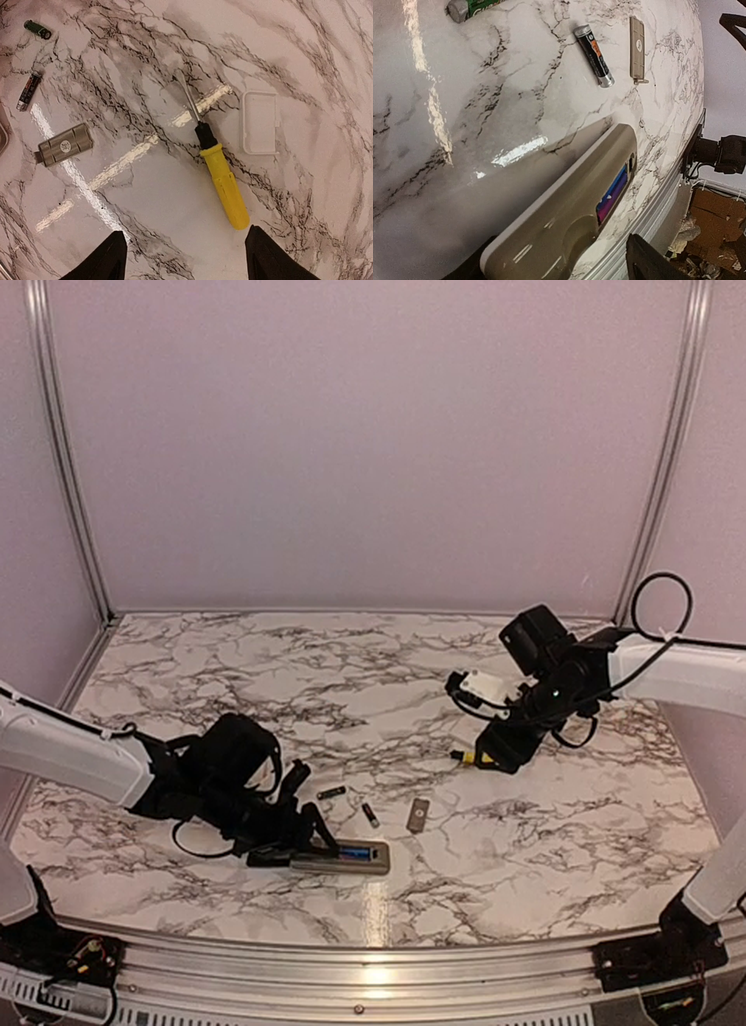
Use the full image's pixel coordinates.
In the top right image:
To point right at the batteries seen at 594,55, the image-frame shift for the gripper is up.
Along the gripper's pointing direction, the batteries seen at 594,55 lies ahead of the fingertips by 5.4 centimeters.
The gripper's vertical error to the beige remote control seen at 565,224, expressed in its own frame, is 2.0 centimeters up.
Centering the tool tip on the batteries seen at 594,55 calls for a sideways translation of 1.7 centimeters right.
